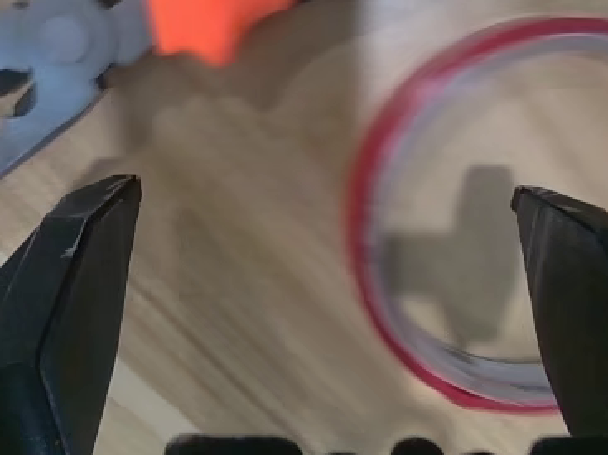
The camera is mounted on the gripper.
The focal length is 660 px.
Q: Estimate the distance between the camera and the point at <348, 341>. Give it in cm. Return JSON.
A: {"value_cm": 15.0}
Q: Measure how far the point at <549, 25> and the point at <58, 25> are from each other. Give it in cm. Return JSON.
A: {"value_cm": 9.4}
Q: Not the pixel distance, the real one: how far is the point at <227, 288> from the point at <330, 196>, in cm? Return JSON.
A: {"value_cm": 3.0}
Q: I wonder if the point at <68, 386> is further away from the camera than the point at <227, 288>. Return JSON.
A: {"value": false}
